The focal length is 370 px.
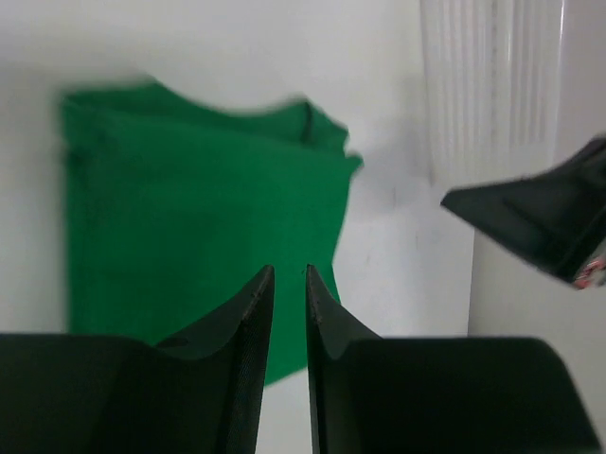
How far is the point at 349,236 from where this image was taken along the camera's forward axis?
0.379 meters

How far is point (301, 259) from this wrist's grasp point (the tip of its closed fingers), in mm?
176

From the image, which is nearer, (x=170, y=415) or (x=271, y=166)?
(x=170, y=415)

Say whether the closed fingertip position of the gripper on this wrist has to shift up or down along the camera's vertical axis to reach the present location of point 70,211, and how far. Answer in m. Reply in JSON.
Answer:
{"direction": "up", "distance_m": 0.026}

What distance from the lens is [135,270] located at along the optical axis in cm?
21.3

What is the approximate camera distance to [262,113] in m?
0.273

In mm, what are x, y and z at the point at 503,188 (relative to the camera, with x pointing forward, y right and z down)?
(235, 128, -27)

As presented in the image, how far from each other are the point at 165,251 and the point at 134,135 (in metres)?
0.069

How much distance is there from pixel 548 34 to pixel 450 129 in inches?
9.27

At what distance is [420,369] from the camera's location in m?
0.032

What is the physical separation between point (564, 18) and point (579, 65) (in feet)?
0.244

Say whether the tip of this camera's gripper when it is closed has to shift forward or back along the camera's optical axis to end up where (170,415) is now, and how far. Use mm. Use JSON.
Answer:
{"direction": "back", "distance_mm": 105}

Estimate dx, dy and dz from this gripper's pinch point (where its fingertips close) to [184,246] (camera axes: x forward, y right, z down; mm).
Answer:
(86, -69, -7)

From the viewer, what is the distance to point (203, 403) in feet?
0.178

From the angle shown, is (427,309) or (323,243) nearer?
(323,243)

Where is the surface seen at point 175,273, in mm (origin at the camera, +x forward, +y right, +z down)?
(234, -80, 27)

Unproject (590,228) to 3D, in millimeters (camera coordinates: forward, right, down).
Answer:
(219, 171, -1)

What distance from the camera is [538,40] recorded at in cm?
53.8

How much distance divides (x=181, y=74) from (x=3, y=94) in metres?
0.090

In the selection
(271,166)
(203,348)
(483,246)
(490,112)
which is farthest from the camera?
(483,246)

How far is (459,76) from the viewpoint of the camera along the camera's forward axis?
43.6 centimetres

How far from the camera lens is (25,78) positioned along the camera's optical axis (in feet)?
0.549

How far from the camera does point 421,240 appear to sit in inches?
20.03

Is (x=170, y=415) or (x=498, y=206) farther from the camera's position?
(x=498, y=206)

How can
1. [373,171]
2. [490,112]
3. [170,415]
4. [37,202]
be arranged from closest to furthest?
[170,415], [37,202], [373,171], [490,112]

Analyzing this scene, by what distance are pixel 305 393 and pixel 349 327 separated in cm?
30.7

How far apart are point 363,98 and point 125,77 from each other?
0.230 metres
